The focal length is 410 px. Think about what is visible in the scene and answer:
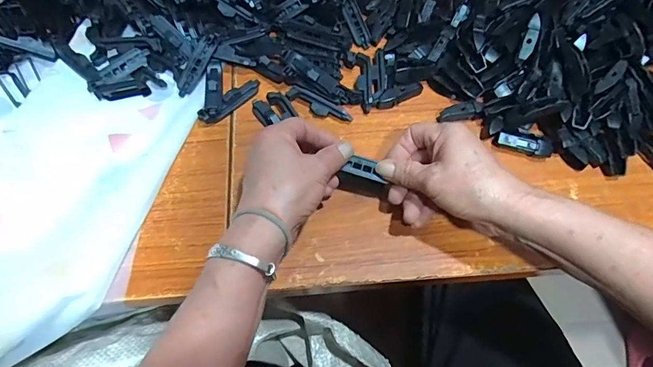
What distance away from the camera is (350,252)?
0.382 m

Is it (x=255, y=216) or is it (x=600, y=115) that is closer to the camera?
(x=255, y=216)

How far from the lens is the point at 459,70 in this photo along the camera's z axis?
437 mm

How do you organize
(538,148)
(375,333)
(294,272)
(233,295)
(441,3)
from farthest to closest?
1. (375,333)
2. (441,3)
3. (538,148)
4. (294,272)
5. (233,295)

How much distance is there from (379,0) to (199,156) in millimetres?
274

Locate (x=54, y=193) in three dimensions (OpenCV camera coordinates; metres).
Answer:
(-0.261, 0.009, 0.399)

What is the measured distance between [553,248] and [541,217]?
0.025 metres

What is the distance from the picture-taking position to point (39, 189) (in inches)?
15.50

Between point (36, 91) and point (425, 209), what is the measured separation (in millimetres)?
424

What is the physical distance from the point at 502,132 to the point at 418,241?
0.469ft

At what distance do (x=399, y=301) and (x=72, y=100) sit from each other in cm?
56.6

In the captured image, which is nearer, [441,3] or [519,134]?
[519,134]

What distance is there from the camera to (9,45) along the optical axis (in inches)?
17.47

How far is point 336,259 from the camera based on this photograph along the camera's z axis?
37.9cm

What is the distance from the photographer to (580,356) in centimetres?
89.3

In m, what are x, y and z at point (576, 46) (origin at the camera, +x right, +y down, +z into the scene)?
(0.253, -0.138, 0.420)

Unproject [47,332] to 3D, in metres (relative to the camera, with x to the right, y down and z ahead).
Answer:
(-0.239, 0.128, 0.356)

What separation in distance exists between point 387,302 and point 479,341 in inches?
11.12

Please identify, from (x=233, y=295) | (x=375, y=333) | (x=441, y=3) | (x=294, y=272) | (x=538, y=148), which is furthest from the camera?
(x=375, y=333)

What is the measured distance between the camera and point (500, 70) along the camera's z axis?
1.432 ft

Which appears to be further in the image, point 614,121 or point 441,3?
point 441,3

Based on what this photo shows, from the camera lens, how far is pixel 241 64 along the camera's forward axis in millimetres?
455

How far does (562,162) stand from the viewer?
0.417 meters
